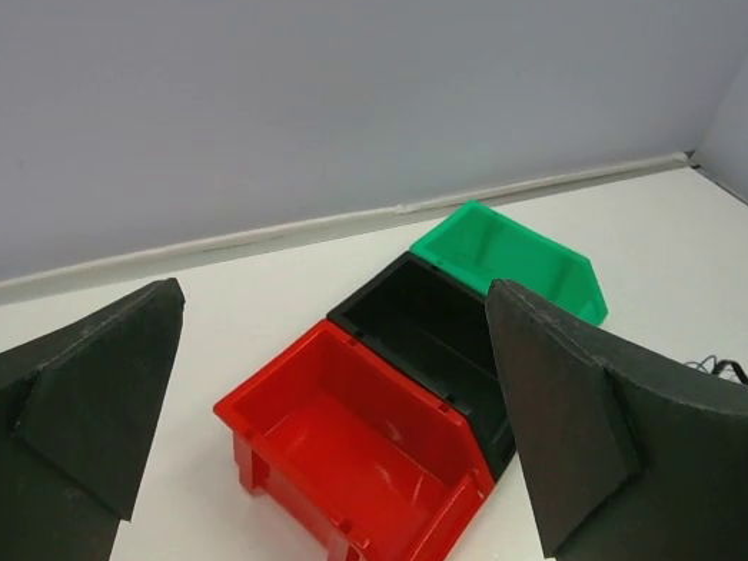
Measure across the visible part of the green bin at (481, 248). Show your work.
Real span: about 19.1 cm
Opposite edges: (438, 226), (607, 313)
Span in the image = sqrt((607 - 438)^2 + (313 - 226)^2) = 190 px
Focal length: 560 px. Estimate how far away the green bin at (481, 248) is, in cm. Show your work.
Distance from the camera = focal length * real span / span in the image = 560 * 19.1 / 190 = 56.3 cm
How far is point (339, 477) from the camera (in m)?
0.438
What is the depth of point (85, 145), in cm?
52.4
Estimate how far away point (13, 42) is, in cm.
44.7
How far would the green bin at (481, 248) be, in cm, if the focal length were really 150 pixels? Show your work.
Distance from the camera = focal length * real span / span in the image = 150 * 19.1 / 190 = 15.1 cm
